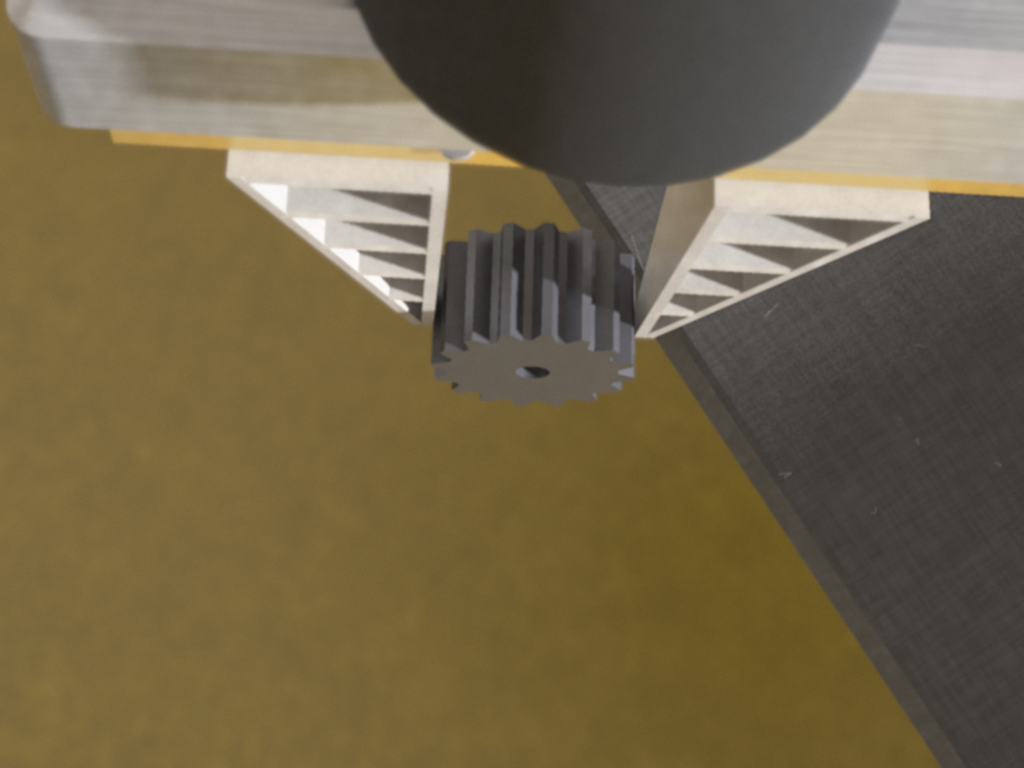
[request] Please estimate how far the gear located at 534,315 lies from the spot at 661,497.
1. 43.8in
2. 12.4in
3. 23.3in
[reply] 1
[request] Which is farther away in this picture, the gear located at 534,315 or the spot at 473,128?
1. the gear located at 534,315
2. the spot at 473,128
[reply] 1
[request] Compute the norm of the vector from the spot at 332,303 to the spot at 473,128.
1. 69.5in
2. 49.0in
[reply] 2
[request] Can you tell if the spot at 494,389 is closer to the camera than the spot at 741,93?
1. No
2. Yes
[reply] 1
[request] Can you tell how far the spot at 478,382 is from the camera?
1. 7.2in
2. 21.7in
3. 12.5in
4. 37.8in
[reply] 3
[request] In this picture, how far from the camera is the spot at 661,497?
1. 37.2in
2. 55.2in
[reply] 2
[request] Please compute the straight-line distance between the spot at 494,389 and the spot at 478,382. Answer in inches.
[reply] 0.2in
